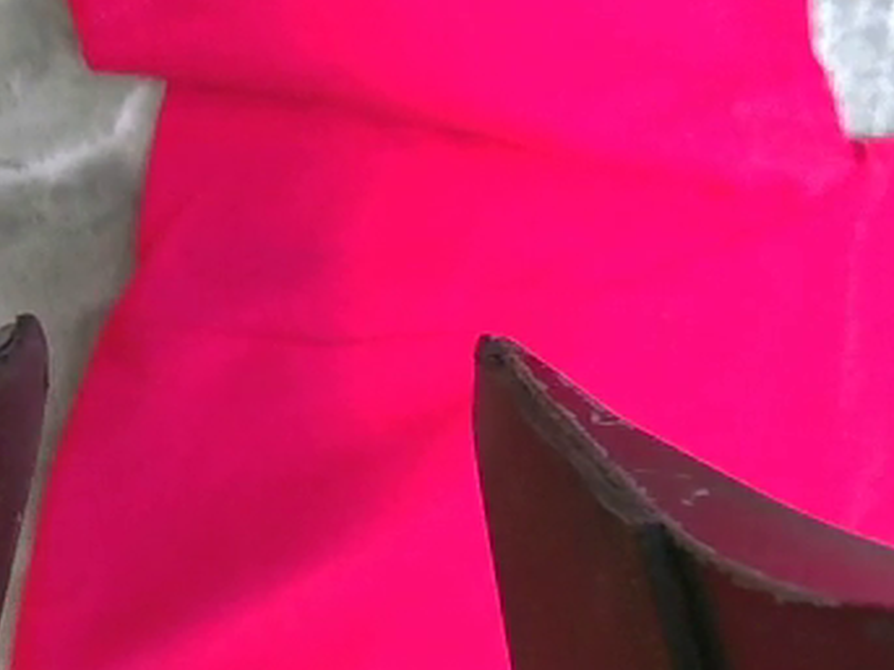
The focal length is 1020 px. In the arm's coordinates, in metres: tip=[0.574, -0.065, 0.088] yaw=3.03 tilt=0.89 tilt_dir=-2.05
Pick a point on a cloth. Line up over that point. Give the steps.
Cloth: at (506, 95)
Going straight down, the gripper lands at: (144, 298)
Error right in the image ~ 0.080 m
Error up in the image ~ 0.043 m
Image right, in the arm's axes = (cos(yaw), sin(yaw)) = (cos(3.03), sin(3.03)) = (-0.994, 0.111)
Image up, in the arm's axes = (-sin(yaw), cos(yaw)) = (-0.111, -0.994)
Move = error right * image right + error up * image up = 0.080 * (-0.994, 0.111) + 0.043 * (-0.111, -0.994) = (-0.084, -0.034) m
Goal = tip + move = (0.574, -0.065) + (-0.084, -0.034) = (0.490, -0.099) m
Distance to move = sqrt((-0.084)**2 + (-0.034)**2) = 0.091 m
Lined up already (within 0.02 m)? 0.091 >= 0.02, so no
